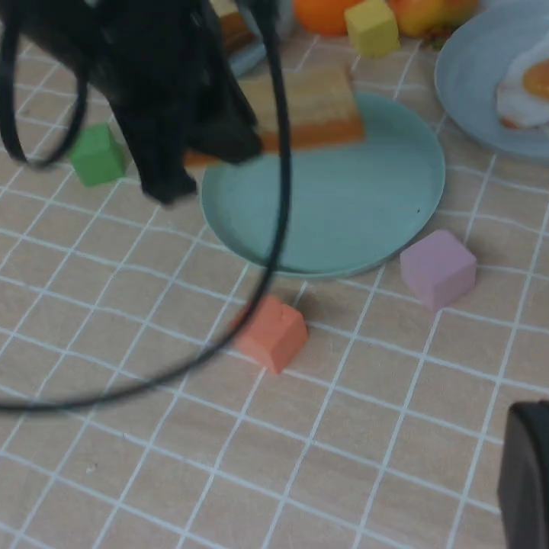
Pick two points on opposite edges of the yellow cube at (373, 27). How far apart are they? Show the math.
Real size ≈ 4.1 cm
Endpoints: (348, 33), (395, 23)
Size in the image = sqrt((395 - 348)^2 + (33 - 23)^2) = 48 px
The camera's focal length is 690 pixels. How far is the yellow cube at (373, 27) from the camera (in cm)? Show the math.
Distance from the camera = focal length * real size / size in the image = 690 * 4.1 / 48 = 58.9 cm
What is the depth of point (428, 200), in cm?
51.0
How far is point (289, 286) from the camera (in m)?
0.499
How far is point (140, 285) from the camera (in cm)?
52.5
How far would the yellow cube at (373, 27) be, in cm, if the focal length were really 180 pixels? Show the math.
Distance from the camera = focal length * real size / size in the image = 180 * 4.1 / 48 = 15.4 cm
